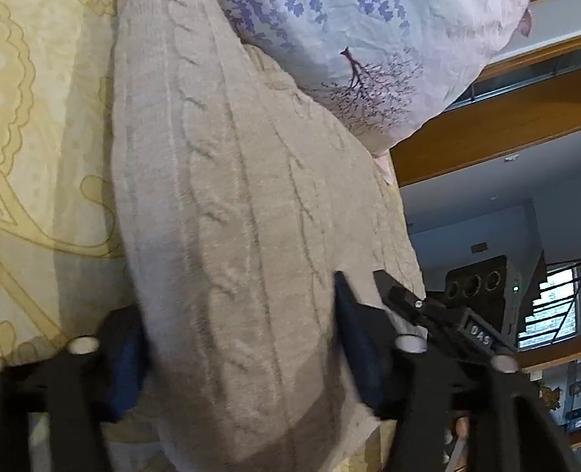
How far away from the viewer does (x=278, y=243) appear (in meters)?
0.098

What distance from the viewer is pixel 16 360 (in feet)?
0.240

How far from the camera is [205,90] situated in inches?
3.72

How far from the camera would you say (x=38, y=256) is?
0.282 feet

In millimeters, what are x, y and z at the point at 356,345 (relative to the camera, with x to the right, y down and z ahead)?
(20, 32, 94)

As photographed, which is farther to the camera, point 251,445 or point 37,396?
point 251,445

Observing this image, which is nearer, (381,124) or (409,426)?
(409,426)

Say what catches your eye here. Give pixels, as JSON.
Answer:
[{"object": "sweater", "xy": [229, 179]}]

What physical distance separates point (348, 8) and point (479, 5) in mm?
156

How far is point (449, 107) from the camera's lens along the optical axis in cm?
150.1

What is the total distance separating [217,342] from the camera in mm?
83

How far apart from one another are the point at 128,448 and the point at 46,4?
181 mm

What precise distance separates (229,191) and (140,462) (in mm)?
110

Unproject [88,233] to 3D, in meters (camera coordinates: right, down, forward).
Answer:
(-0.071, 0.001, 0.105)

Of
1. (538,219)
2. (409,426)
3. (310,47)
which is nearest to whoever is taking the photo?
(409,426)

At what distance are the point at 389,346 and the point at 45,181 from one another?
118 millimetres

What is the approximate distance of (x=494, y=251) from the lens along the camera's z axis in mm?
3959

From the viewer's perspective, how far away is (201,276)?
8.4 centimetres
